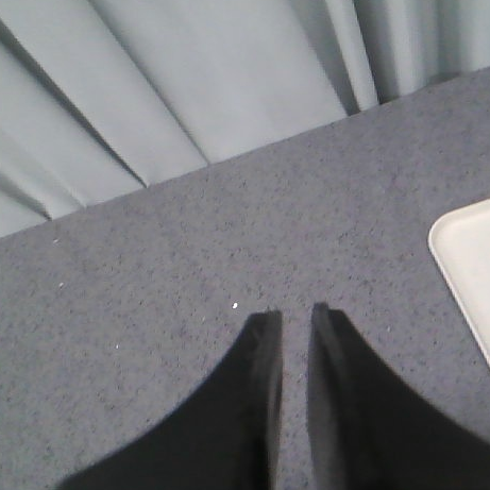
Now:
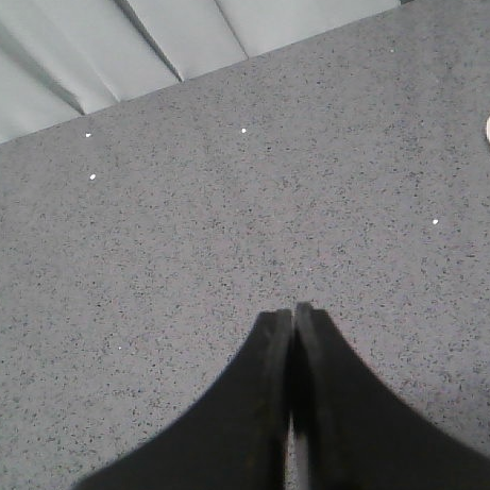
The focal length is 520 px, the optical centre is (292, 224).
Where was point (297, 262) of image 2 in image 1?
hidden
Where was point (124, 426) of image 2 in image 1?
out of view
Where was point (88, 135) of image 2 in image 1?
[55, 241]
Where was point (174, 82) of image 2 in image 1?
[139, 187]
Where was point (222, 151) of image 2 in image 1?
[188, 258]
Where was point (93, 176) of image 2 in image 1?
[60, 284]
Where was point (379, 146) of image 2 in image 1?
[335, 253]
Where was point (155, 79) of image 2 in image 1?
[120, 185]
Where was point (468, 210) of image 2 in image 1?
[417, 318]
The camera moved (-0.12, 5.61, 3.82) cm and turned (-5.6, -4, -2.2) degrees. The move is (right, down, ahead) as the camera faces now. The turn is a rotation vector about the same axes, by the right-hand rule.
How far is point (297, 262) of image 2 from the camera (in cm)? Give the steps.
Match in image 1: hidden, so can't triangulate
Depth by eye ~ 46.0 cm
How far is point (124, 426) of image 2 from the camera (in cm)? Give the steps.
Match in image 1: out of view, so can't triangulate
Depth by eye ~ 42.4 cm
